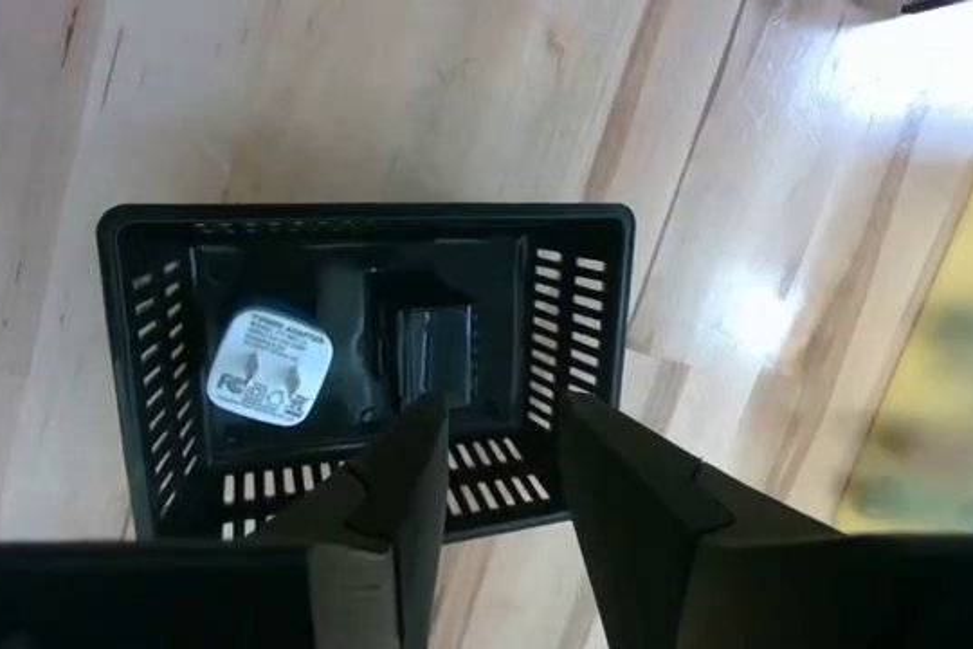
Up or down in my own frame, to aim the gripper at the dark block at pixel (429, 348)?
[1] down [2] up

[1] down

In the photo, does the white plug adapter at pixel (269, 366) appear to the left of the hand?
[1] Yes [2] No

[1] Yes

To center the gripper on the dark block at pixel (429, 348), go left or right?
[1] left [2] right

[1] left

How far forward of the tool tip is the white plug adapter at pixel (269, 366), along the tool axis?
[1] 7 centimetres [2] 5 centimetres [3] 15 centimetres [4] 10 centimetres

[1] 7 centimetres

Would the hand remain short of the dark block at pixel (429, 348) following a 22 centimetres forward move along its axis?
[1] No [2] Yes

[1] No

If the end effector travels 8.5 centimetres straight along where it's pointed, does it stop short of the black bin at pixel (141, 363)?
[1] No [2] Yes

[1] No

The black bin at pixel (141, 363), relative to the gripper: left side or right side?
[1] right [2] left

[2] left

